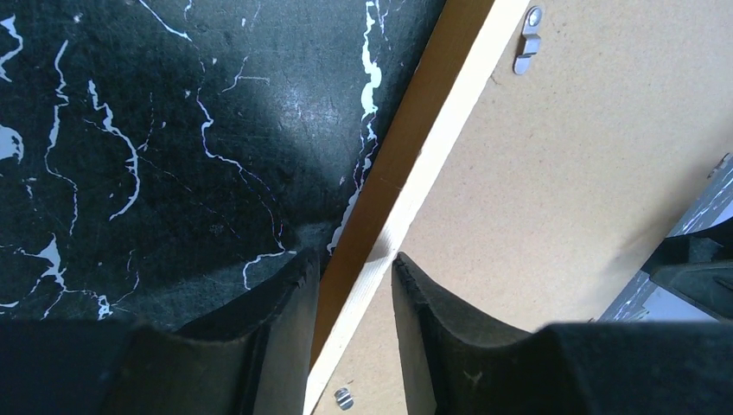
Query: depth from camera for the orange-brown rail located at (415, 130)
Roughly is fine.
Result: about 13 centimetres
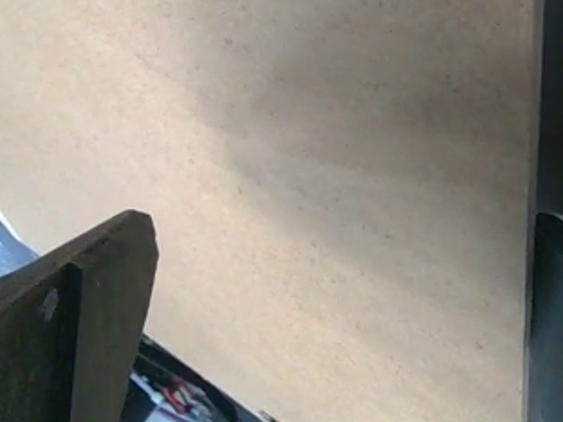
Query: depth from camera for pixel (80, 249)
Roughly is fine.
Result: about 13 centimetres
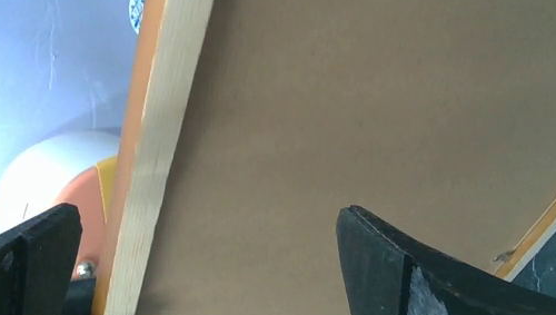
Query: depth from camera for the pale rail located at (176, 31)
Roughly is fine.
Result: about 15 centimetres
